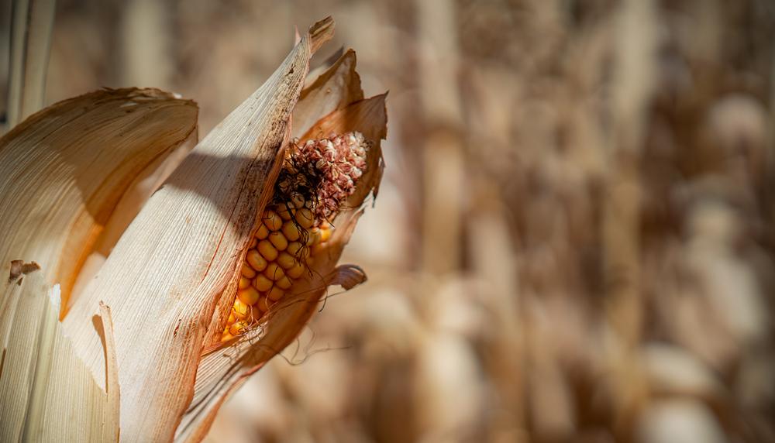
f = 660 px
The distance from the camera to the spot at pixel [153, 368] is 0.222 metres.
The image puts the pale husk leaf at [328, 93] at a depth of 0.273 metres.
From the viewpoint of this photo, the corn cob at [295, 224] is 0.249 metres away.
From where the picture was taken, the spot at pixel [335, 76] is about 0.272 metres away.
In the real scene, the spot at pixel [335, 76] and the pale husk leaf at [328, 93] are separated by 0.008 metres, point to point.
